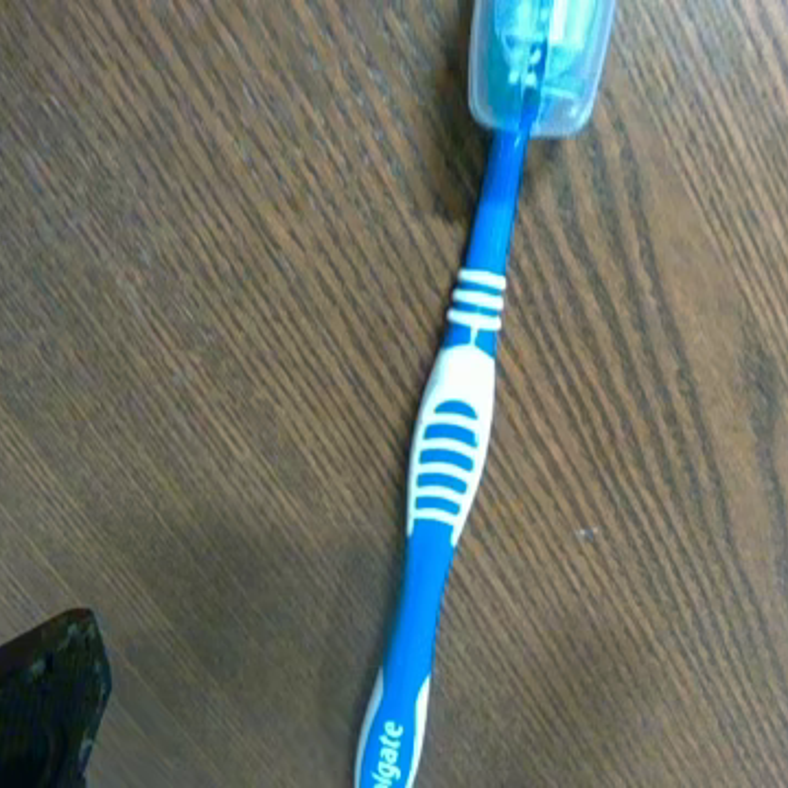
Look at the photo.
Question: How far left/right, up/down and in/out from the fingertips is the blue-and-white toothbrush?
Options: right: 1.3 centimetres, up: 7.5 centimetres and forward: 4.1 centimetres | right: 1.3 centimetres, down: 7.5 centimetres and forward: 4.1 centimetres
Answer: right: 1.3 centimetres, up: 7.5 centimetres and forward: 4.1 centimetres

